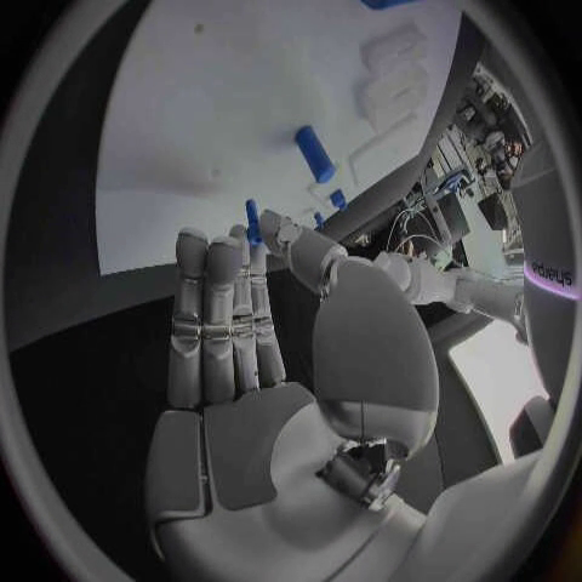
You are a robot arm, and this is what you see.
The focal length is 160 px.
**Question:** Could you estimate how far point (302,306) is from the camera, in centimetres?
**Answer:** About 145 centimeters from the camera.

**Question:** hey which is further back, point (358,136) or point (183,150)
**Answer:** I'd go with point (358,136).

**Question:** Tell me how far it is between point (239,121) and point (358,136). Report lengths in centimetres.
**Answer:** Best guess: 14 centimeters.

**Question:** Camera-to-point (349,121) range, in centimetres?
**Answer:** Maybe 12 centimeters.

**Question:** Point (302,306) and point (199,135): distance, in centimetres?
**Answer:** ~140 centimeters

